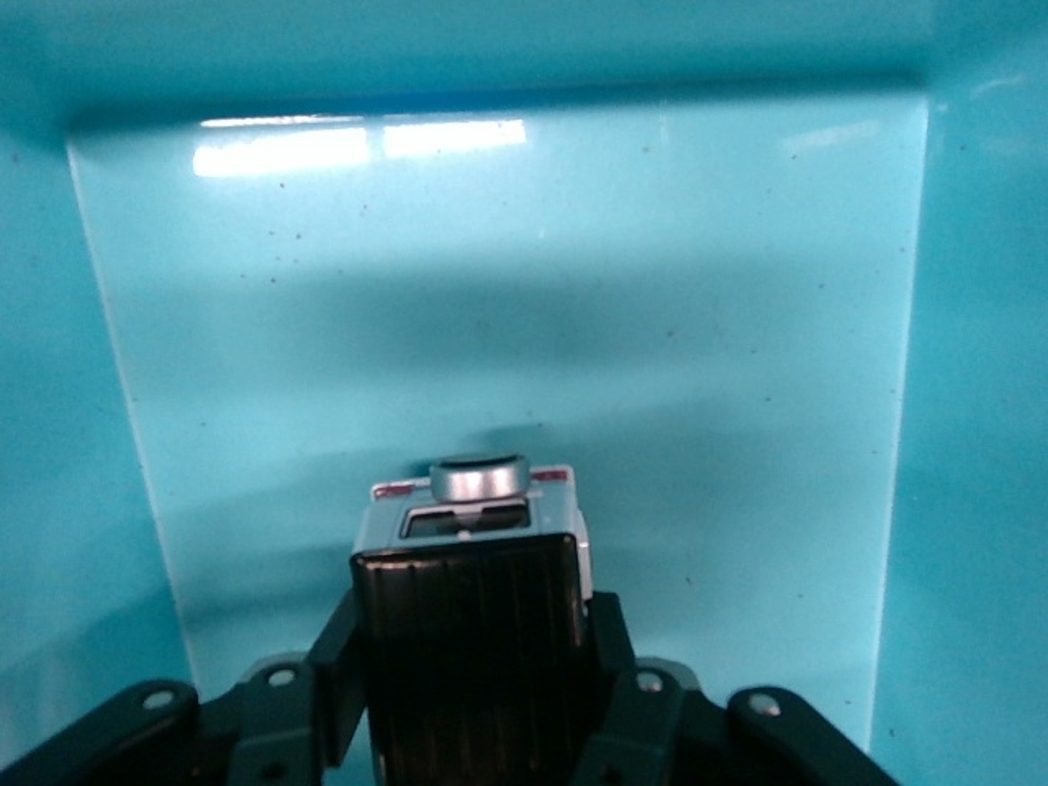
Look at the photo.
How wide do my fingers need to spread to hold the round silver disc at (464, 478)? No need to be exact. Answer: 1 cm
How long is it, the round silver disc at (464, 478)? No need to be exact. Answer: 2 cm
